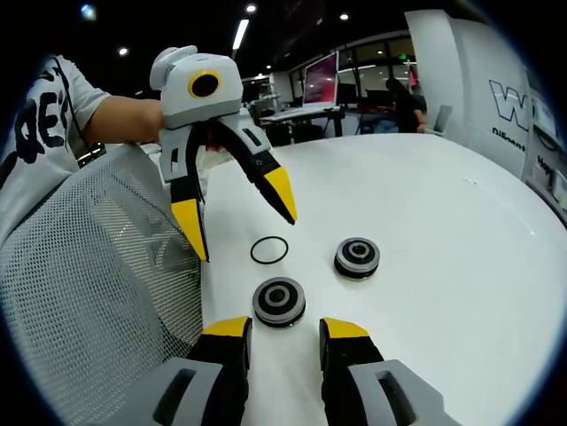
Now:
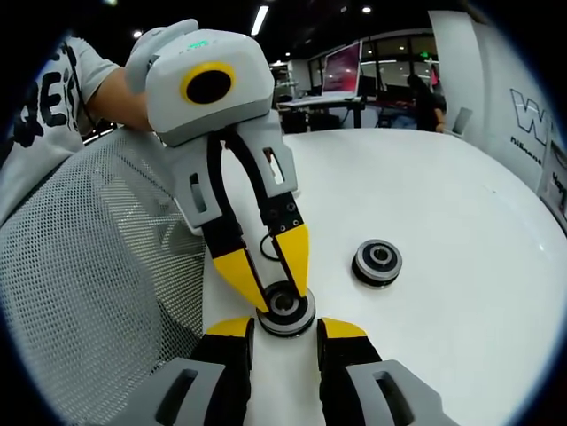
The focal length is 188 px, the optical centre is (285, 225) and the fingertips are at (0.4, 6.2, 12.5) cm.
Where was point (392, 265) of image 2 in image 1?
[371, 258]
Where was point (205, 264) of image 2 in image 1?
[202, 273]
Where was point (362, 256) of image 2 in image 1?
[342, 253]
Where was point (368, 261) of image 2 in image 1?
[347, 256]
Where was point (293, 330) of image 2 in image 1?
[286, 319]
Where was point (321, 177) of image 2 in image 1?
[303, 185]
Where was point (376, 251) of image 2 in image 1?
[355, 247]
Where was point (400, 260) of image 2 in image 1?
[378, 253]
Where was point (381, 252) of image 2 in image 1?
[359, 248]
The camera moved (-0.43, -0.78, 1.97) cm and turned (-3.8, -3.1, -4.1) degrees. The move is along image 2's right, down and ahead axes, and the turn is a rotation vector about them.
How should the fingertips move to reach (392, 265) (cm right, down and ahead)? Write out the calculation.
Match in image 1: (371, 258)
Lens distortion: too large to triangulate
Estimated depth ≈ 13.1 cm
Right of the camera ≈ 8.6 cm
Down from the camera ≈ 3.2 cm
Offset = (right, down, depth) - fingertips = (8.6, 3.2, 13.1) - (0.4, 6.2, 12.5) = (8.2, -3.0, 0.6) cm
Between the fingers? no
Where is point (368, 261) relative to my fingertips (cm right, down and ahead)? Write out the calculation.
Match in image 1: (347, 256)
Lens distortion: too large to triangulate
Estimated depth ≈ 14.0 cm
Right of the camera ≈ 6.7 cm
Down from the camera ≈ 2.9 cm
Offset = (right, down, depth) - fingertips = (6.7, 2.9, 14.0) - (0.4, 6.2, 12.5) = (6.3, -3.3, 1.5) cm
Between the fingers? no
